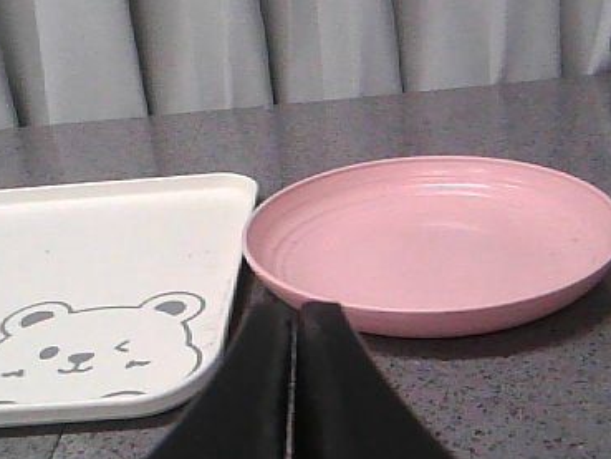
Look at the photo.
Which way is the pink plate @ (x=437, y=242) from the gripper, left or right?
right
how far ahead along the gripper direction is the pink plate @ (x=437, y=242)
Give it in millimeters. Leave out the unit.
307
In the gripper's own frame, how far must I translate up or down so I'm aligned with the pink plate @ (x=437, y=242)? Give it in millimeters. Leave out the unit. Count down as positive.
138
